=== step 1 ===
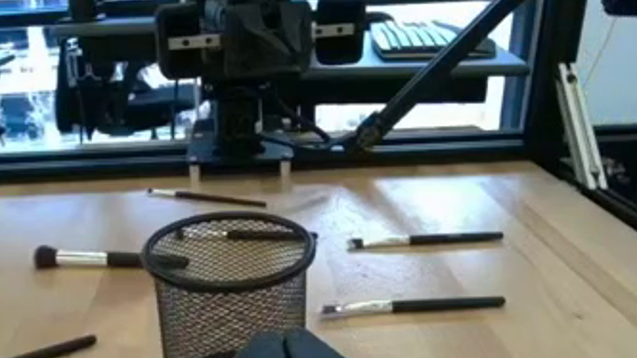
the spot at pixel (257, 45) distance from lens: 539 millimetres
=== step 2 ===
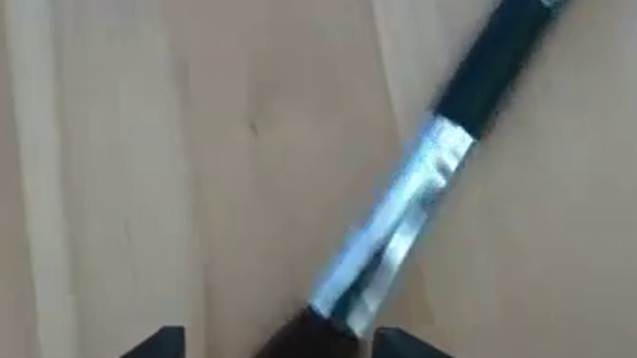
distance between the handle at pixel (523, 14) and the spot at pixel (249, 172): 66 millimetres
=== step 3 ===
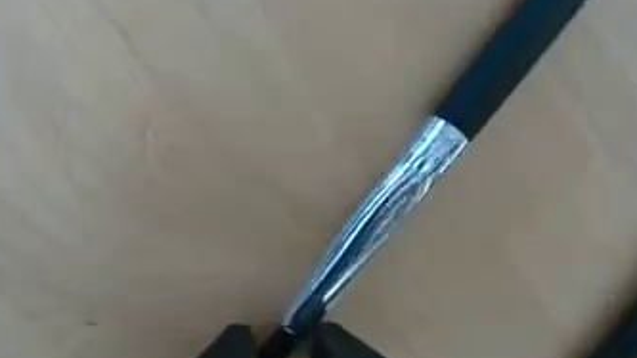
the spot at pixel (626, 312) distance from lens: 107 millimetres
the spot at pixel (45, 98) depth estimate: 86 millimetres
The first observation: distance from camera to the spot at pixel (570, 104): 734 millimetres
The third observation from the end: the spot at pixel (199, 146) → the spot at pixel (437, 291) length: 390 millimetres
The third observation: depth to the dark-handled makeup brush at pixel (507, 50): 99 millimetres
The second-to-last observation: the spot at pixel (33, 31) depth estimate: 161 millimetres
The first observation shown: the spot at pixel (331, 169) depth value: 779 millimetres
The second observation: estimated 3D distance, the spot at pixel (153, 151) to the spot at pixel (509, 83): 81 millimetres
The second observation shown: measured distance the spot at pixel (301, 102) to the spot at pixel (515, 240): 55 millimetres
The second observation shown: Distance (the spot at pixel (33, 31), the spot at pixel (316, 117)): 81 millimetres
